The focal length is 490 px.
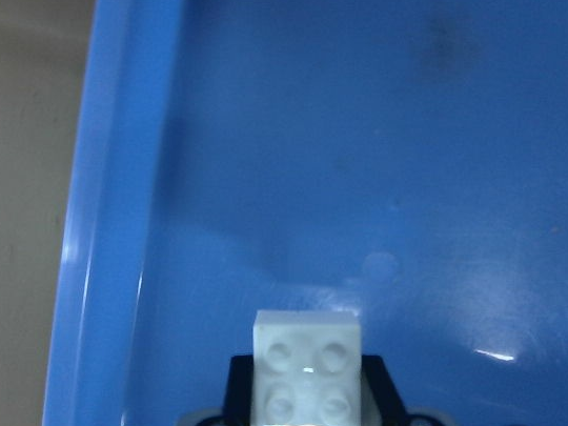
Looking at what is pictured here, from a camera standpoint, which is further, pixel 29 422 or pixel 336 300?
pixel 29 422

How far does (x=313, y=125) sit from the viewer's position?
213 mm

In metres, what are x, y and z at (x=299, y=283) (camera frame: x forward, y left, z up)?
(0.224, -0.007, -0.032)

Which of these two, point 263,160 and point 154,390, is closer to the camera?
point 263,160

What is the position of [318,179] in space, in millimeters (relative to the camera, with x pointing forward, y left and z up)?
(216, -15, 15)

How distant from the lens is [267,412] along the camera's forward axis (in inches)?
5.45

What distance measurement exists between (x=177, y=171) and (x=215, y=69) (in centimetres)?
4.9

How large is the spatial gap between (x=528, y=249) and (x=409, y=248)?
0.163 ft

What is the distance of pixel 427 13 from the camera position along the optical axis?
0.663ft

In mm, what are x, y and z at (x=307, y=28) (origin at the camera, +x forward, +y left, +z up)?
(207, -10, 79)

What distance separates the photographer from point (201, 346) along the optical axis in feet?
0.763

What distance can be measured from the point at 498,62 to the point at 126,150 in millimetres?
158

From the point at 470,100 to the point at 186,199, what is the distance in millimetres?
130

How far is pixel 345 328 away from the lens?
14.5 centimetres

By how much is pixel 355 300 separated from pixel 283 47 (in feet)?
0.381

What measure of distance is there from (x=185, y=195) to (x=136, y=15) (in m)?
0.078

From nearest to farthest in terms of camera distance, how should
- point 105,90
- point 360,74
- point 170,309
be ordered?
1. point 105,90
2. point 360,74
3. point 170,309

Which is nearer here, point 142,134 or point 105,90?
point 105,90

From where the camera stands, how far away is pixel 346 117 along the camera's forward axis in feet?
0.692

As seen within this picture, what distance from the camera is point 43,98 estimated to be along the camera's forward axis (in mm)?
225

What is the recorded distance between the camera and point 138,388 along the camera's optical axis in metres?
0.238

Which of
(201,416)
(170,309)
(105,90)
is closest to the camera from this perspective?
(201,416)

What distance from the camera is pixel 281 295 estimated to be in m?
0.225
